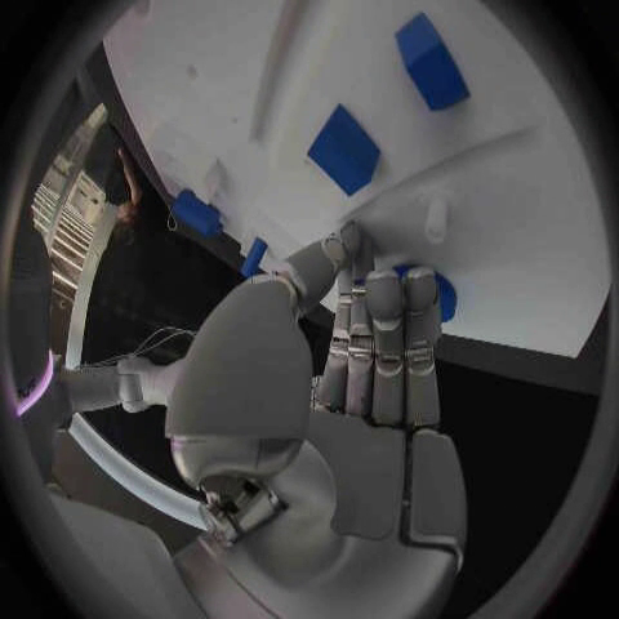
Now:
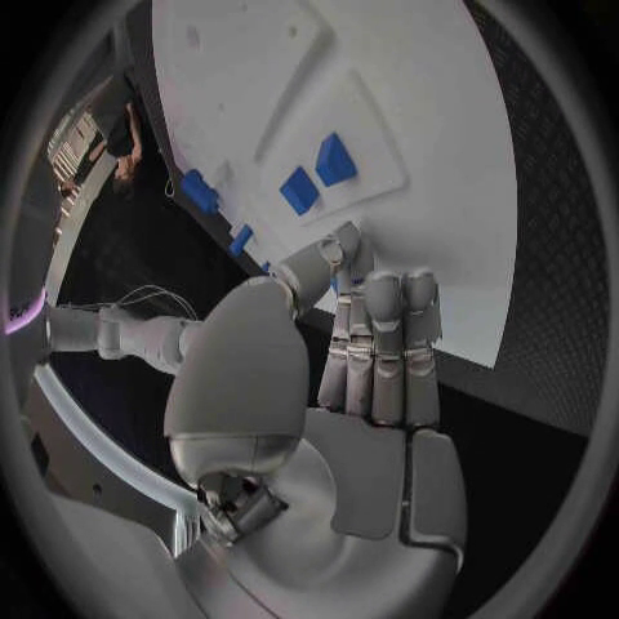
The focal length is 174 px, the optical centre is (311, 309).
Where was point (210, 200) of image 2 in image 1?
[210, 220]
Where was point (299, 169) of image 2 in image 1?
[337, 116]
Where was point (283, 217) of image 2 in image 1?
[306, 214]
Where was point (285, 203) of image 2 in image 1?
[309, 191]
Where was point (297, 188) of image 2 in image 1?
[340, 147]
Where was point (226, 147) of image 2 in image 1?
[213, 139]
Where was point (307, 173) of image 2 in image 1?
[351, 122]
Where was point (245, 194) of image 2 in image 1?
[249, 198]
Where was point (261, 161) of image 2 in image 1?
[264, 138]
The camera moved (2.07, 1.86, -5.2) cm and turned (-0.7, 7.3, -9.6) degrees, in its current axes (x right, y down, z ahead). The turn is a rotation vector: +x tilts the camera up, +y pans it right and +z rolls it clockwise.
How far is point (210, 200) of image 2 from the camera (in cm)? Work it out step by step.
Match in image 1: (210, 220)
Lens distortion: too large to triangulate
Estimated depth ≈ 22.8 cm
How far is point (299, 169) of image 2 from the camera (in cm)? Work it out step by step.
Match in image 1: (337, 116)
Lens distortion: too large to triangulate
Estimated depth ≈ 10.2 cm
